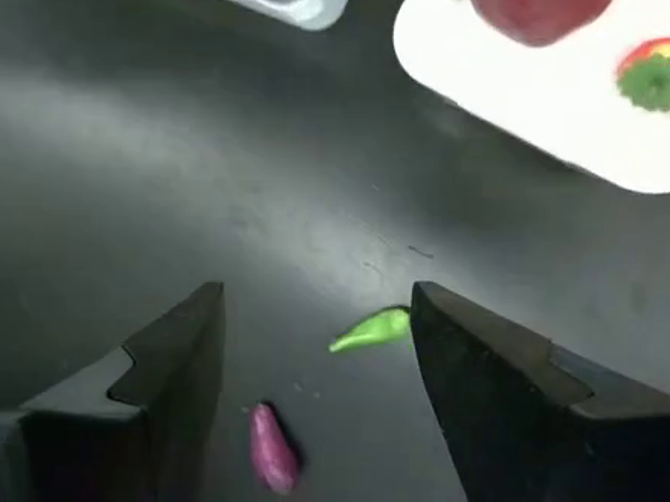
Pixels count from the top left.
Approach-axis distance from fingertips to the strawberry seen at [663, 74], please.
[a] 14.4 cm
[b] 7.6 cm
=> [a] 14.4 cm
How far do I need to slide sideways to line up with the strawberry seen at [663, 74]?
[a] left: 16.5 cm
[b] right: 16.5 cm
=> [b] right: 16.5 cm
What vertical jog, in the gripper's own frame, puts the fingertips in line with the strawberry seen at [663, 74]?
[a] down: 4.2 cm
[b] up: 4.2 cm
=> [b] up: 4.2 cm
